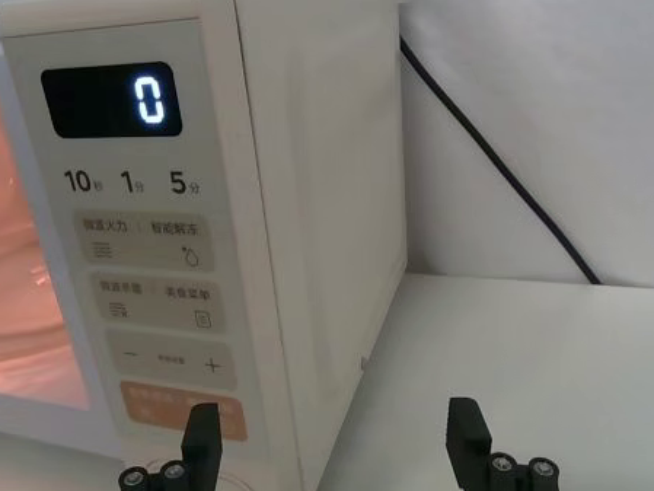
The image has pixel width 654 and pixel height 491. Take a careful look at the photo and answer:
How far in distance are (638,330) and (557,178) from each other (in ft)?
0.410

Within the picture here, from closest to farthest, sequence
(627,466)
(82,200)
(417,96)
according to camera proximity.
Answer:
(82,200)
(627,466)
(417,96)

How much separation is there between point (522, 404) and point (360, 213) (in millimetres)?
154

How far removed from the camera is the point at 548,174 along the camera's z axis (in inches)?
17.55

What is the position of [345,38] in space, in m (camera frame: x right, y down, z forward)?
(0.010, -0.107, 0.295)

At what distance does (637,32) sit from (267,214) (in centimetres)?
31.2

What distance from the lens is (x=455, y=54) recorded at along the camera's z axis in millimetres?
426

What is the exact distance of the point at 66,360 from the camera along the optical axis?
13.75 inches

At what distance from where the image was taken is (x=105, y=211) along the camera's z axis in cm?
20.8

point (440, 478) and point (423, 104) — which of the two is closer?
point (440, 478)

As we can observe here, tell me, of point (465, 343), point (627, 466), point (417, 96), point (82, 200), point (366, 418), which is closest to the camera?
point (82, 200)

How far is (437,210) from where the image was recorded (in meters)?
0.495

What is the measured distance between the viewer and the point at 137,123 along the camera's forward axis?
18.8 centimetres

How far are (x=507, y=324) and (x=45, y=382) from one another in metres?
0.320

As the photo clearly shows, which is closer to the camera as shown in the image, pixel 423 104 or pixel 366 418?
pixel 366 418

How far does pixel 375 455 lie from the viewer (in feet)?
1.082

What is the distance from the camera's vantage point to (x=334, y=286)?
0.298 metres

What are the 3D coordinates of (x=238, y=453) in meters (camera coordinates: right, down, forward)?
(-0.038, 0.088, 0.242)

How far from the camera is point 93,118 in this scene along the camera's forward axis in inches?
7.57

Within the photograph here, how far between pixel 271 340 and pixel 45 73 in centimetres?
12.6

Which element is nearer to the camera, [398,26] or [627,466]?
[627,466]

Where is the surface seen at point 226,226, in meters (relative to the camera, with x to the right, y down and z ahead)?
(-0.034, -0.007, 0.195)

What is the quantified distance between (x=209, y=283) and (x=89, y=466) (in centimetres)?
20.1
